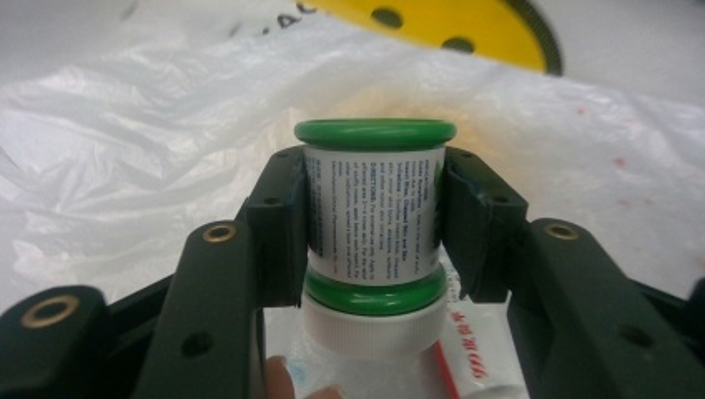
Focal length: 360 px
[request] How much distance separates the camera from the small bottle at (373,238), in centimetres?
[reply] 8.5
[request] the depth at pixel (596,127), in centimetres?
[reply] 19.6
